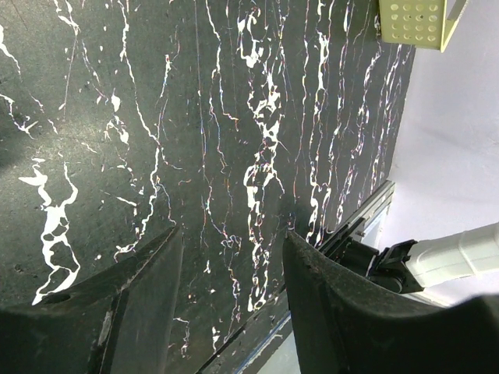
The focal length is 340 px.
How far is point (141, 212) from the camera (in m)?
0.24
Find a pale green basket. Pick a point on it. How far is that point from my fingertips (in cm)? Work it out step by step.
Where the fingertips would meet: at (230, 232), depth ~ 14.9 cm
Pale green basket: at (416, 25), depth ~ 43.8 cm
Forward = object depth - fingertip depth = 43.8 - 14.9 = 28.9 cm
Right of the fingertips ~ 24.1 cm
Down from the fingertips ~ -23.6 cm
Total distance = sqrt(forward**2 + right**2 + down**2) = sqrt(28.9**2 + 24.1**2 + (-23.6)**2) = 44.4 cm
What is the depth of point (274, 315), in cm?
49.9
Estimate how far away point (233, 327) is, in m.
0.41
